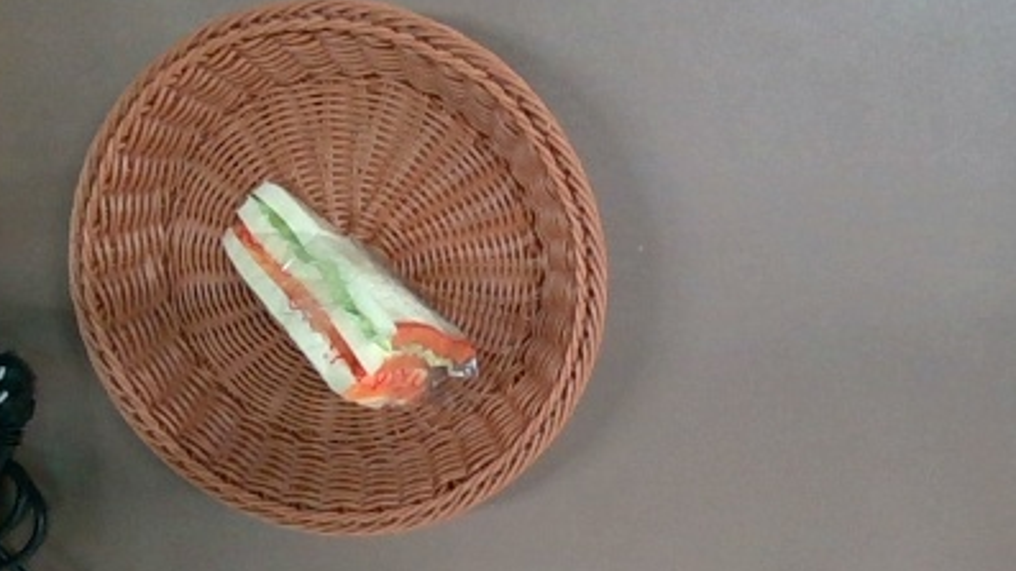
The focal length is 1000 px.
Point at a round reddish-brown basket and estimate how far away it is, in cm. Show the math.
Location: (357, 103)
Opposite edges: (145, 72), (532, 459)
Apparent span = √((532 − 145)² + (459 − 72)²) = 547 px
Actual span ≈ 29.0 cm
Depth = focal length × actual span / apparent span = 1000 × 29.0 / 547 = 53.0 cm
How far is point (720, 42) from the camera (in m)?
0.549
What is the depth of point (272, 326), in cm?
58.4
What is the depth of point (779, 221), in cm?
57.3
